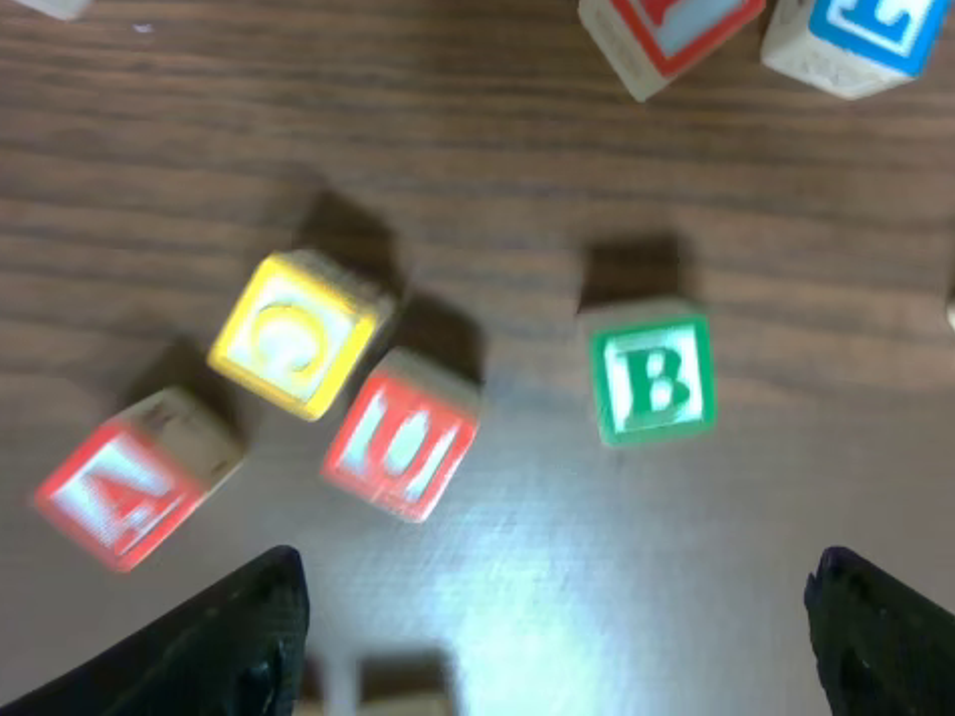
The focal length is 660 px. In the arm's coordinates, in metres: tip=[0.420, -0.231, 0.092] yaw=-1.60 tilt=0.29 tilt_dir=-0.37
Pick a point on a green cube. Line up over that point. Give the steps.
Green cube: at (650, 336)
Spot straight below the gripper: (518, 407)
Offset right in the image ≈ 0.030 m
Offset up in the image ≈ 0.026 m
Image right, in the arm's axes = (cos(yaw), sin(yaw)) = (cos(-1.60), sin(-1.60)) = (-0.029, -1.000)
Image up, in the arm's axes = (-sin(yaw), cos(yaw)) = (1.000, -0.029)
Move = offset right × image right + offset up × image up = 0.030 × (-0.029, -1.000) + 0.026 × (1.000, -0.029) = (0.025, -0.031) m
Target = tip + move = (0.420, -0.231) + (0.025, -0.031) = (0.445, -0.262) m
Distance to move = √(0.025² + (-0.031)²) = 0.040 m
Lined up before the move (within 0.02 m)? 0.040 ≥ 0.02, so no
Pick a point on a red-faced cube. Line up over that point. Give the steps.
Red-faced cube: at (409, 433)
Spot straight below the gripper: (518, 407)
Offset right in the image ≈ -0.028 m
Offset up in the image ≈ 0.001 m
Image right, in the arm's axes = (cos(yaw), sin(yaw)) = (cos(-1.60), sin(-1.60)) = (-0.029, -1.000)
Image up, in the arm's axes = (-sin(yaw), cos(yaw)) = (1.000, -0.029)
Move = offset right × image right + offset up × image up = -0.028 × (-0.029, -1.000) + 0.001 × (1.000, -0.029) = (0.002, 0.028) m
Target = tip + move = (0.420, -0.231) + (0.002, 0.028) = (0.422, -0.203) m
Distance to move = √(0.002² + 0.028²) = 0.028 m
Lined up before the move (within 0.02 m)? 0.028 ≥ 0.02, so no
